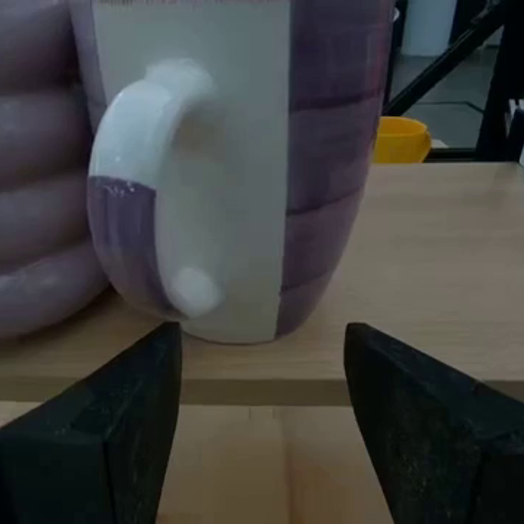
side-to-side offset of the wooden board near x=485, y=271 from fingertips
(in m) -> 0.095 right
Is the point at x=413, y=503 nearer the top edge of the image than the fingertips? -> no
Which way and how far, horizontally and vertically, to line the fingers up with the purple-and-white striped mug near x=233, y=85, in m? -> 0.009 left / 0.057 up
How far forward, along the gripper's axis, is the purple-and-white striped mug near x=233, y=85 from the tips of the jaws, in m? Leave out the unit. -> 0.013
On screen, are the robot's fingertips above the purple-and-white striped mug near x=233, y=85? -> no
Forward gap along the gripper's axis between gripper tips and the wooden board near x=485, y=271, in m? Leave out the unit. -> 0.085
